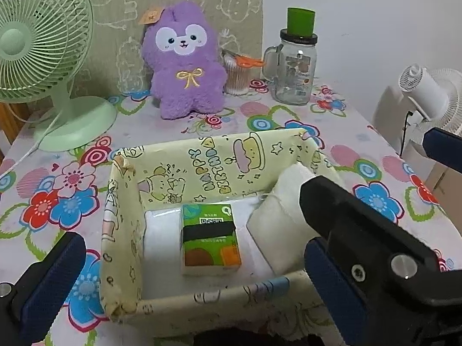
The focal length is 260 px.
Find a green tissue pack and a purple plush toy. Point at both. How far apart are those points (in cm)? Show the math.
Green tissue pack: pixel (210, 238), depth ≈ 23.9 cm
Purple plush toy: pixel (184, 60), depth ≈ 42.4 cm
Offset across the image ≈ 24.2 cm
Depth offset = 42.4 − 23.9 = 18.5 cm
Total distance = √(offset across the image² + depth offset²) = √(24.2² + 18.5²) = 30.5 cm
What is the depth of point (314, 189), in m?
0.080
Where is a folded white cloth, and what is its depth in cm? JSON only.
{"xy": [276, 224], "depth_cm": 22.8}
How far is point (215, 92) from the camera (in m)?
0.451
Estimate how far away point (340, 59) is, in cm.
58.0
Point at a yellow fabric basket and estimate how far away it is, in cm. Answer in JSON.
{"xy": [121, 202], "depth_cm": 21.4}
